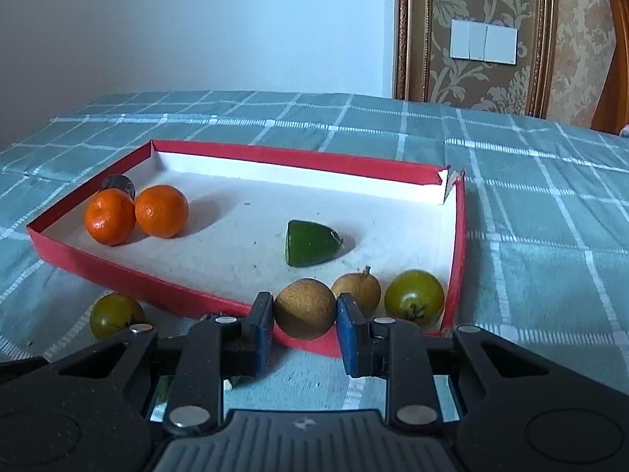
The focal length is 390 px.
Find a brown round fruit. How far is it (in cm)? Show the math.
Location: (305, 308)
Edge pixels: (304, 278), (304, 339)
Size in the image = 339 − 278 = 61 px
True size ≈ 2.2 cm
Distance = focal length × true size / size in the image = 390 × 2.2 / 61 = 14.1 cm
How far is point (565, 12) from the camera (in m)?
0.733
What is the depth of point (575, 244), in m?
0.272
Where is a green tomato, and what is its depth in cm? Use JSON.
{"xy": [414, 297], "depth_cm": 19.7}
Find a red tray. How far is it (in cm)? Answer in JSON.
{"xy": [65, 245], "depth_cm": 23.3}
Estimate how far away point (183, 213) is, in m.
0.288
